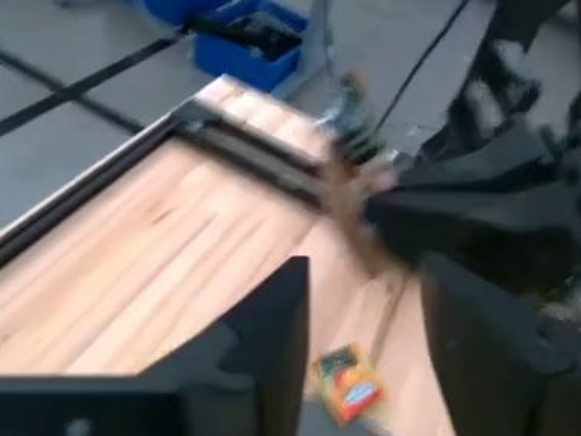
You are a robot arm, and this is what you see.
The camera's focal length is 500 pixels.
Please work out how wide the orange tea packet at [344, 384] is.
About 6.4 centimetres, judging by the image.
